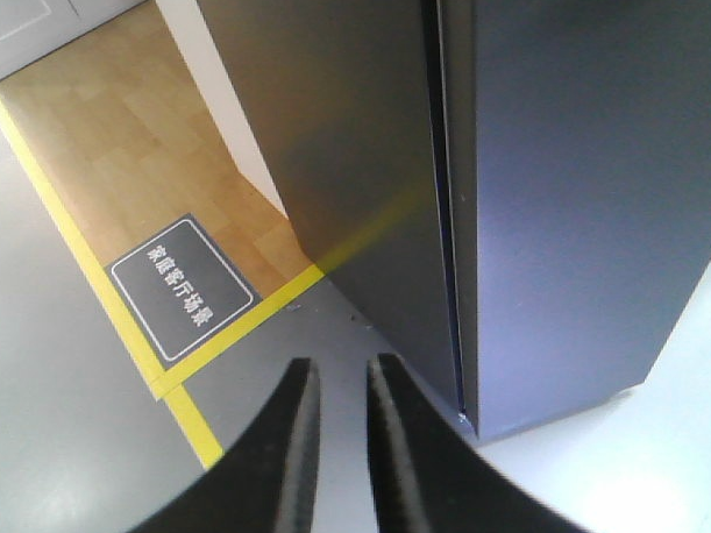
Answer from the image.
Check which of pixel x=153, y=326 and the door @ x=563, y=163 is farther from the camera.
pixel x=153, y=326
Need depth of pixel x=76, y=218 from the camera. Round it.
182 cm
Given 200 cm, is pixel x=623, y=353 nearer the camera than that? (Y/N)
Y
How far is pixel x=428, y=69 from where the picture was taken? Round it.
50 cm
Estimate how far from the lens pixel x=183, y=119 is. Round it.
198 cm
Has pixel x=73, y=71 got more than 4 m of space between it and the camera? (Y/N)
N
